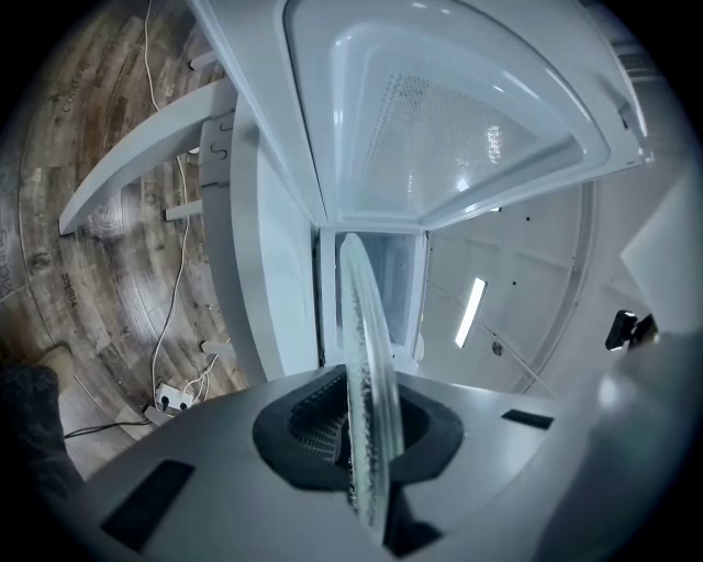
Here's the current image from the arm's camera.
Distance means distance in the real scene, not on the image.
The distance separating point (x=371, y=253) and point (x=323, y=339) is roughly 35.0 centimetres.
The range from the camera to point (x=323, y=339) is 37.2 centimetres.
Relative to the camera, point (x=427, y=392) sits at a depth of 6.4 centimetres.
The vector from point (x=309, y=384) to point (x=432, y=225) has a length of 29.7 centimetres.
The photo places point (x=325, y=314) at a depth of 35.6 centimetres.
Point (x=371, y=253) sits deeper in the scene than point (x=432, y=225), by 31.7 centimetres.
